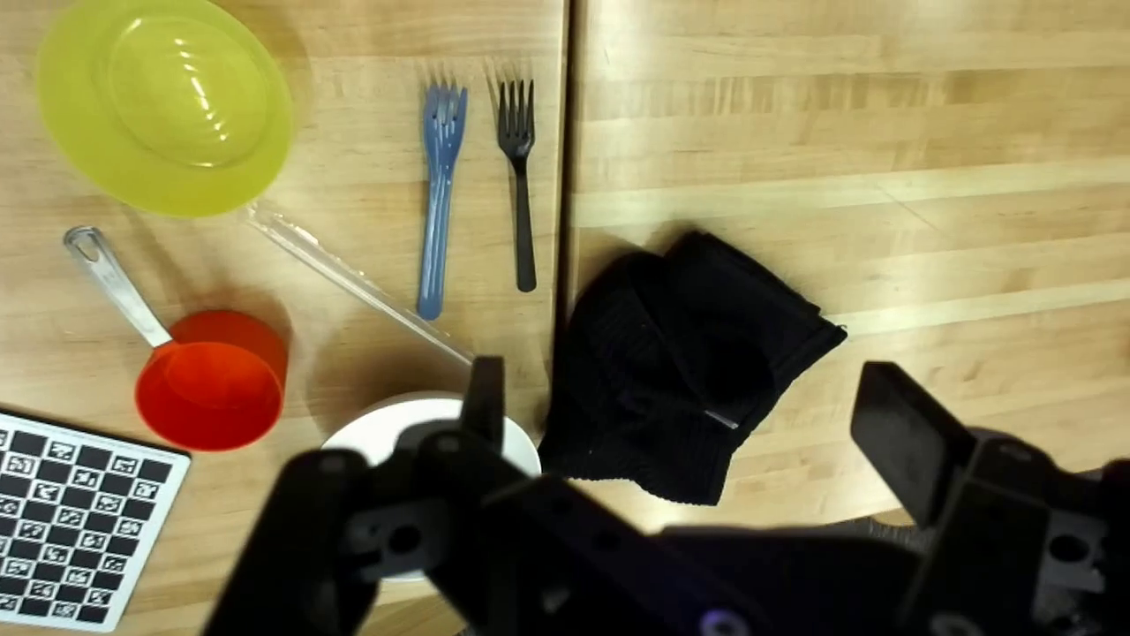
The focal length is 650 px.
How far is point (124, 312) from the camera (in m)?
0.404
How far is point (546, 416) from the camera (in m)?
0.568
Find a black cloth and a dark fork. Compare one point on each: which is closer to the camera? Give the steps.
Black cloth: at (692, 338), depth ≈ 48.6 cm
Dark fork: at (516, 109), depth ≈ 42.9 cm
Comparison: 42.9 < 48.6
Closer to the camera: dark fork
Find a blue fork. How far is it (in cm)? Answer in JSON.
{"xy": [445, 107], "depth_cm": 41.5}
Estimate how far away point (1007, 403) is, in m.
0.735
